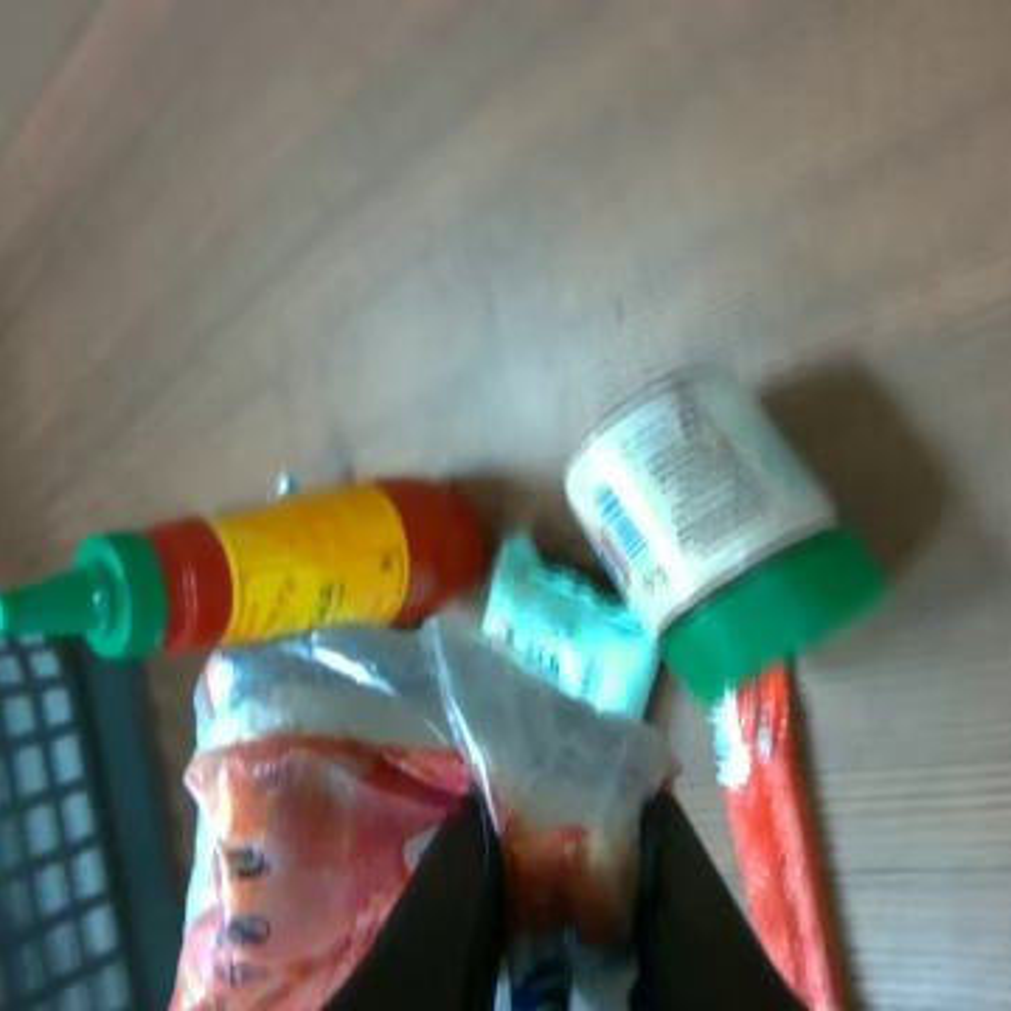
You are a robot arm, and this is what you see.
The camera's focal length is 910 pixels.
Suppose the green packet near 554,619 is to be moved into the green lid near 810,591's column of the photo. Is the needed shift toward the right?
yes
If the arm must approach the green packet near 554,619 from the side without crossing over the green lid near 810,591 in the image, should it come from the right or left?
left
